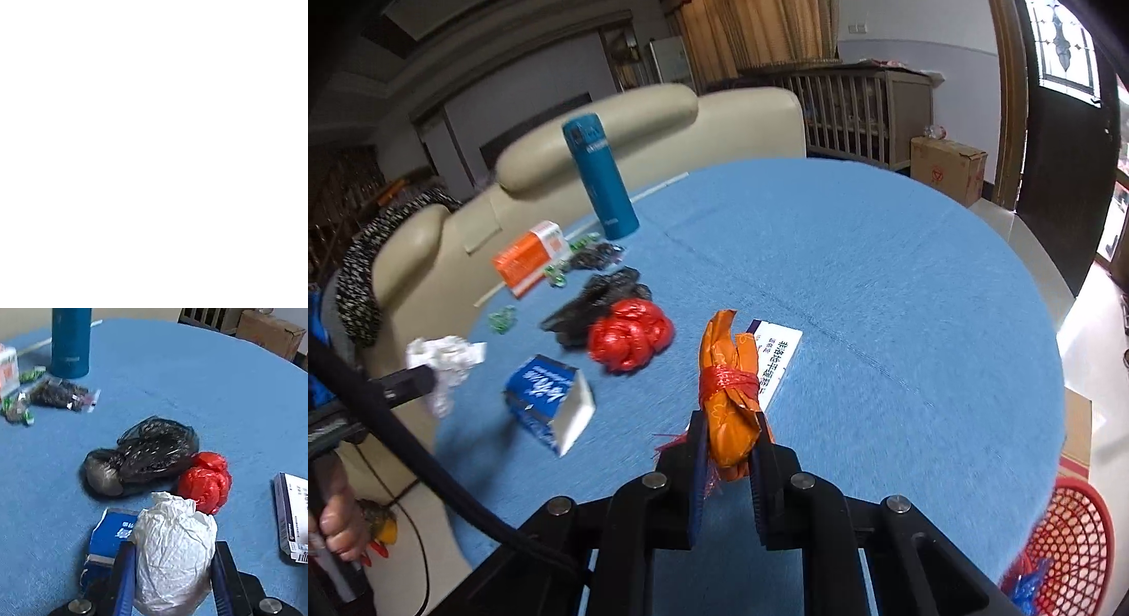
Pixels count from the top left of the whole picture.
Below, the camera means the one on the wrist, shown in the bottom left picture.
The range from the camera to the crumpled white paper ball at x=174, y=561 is 0.105 m.
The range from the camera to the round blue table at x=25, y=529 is 0.259 m.
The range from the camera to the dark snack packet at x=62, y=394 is 0.401 m.
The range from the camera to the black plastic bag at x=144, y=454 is 0.280 m.
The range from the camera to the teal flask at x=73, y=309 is 0.383 m.
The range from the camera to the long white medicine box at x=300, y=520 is 0.294 m.
